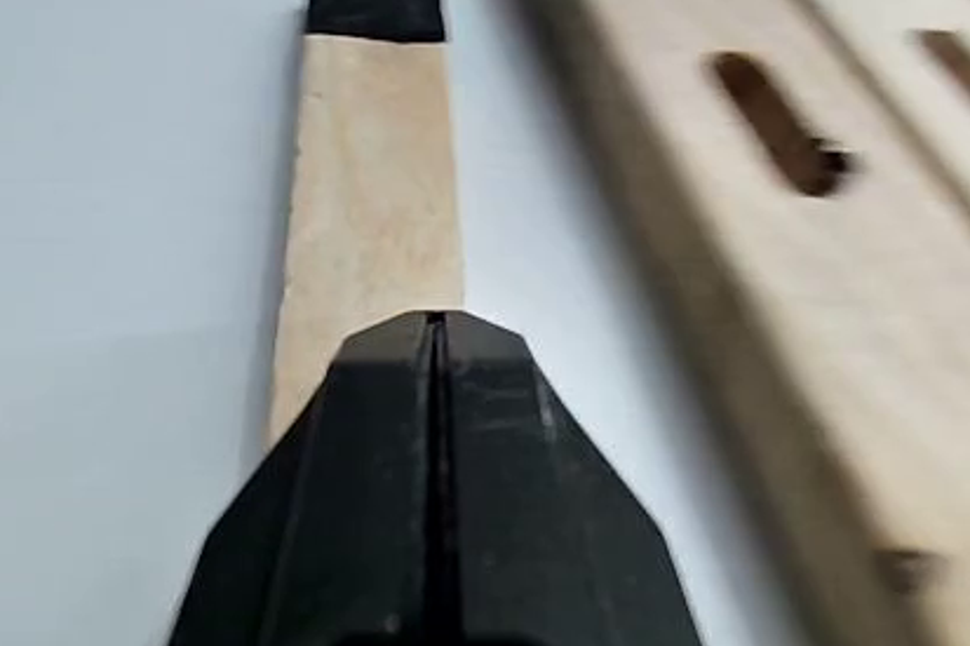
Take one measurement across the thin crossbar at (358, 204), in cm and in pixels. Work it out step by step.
Physical size: about 2.6 cm
Endpoints: (290, 200), (459, 211)
Apparent size = sqrt((459 - 290)^2 + (211 - 200)^2) = 169 px
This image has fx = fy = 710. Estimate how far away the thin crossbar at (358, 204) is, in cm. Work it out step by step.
Depth = focal length * physical size / apparent size = 710 * 2.6 / 169 = 10.9 cm
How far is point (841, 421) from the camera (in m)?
0.082
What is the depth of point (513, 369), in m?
0.079
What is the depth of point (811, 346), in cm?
8.7
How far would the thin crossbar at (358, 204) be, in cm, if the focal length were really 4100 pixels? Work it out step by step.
Depth = focal length * physical size / apparent size = 4100 * 2.6 / 169 = 63.1 cm
